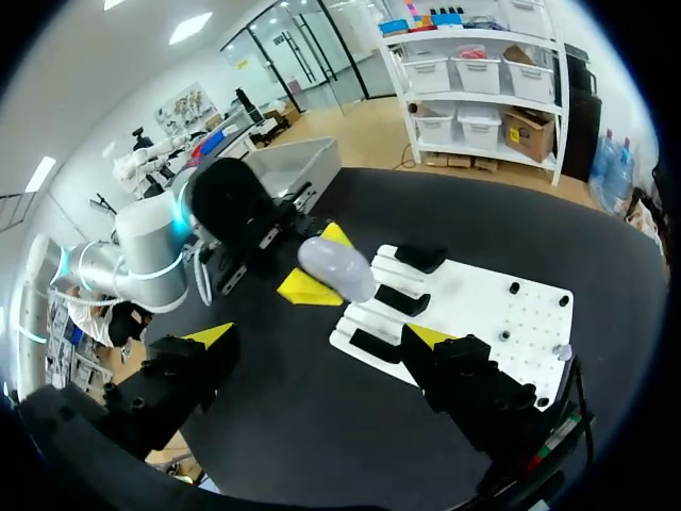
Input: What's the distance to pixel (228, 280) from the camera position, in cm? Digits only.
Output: 19
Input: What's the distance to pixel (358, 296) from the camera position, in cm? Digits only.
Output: 14
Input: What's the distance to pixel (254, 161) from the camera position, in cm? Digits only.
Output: 65
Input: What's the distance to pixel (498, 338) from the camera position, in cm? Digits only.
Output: 18
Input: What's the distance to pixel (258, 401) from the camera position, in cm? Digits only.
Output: 25
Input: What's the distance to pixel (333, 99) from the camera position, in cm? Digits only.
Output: 327
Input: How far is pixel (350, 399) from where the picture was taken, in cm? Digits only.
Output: 21
